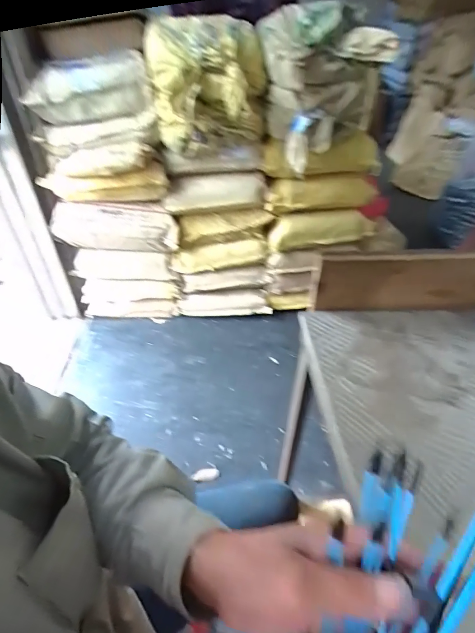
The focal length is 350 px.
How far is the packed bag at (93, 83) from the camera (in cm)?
112.5
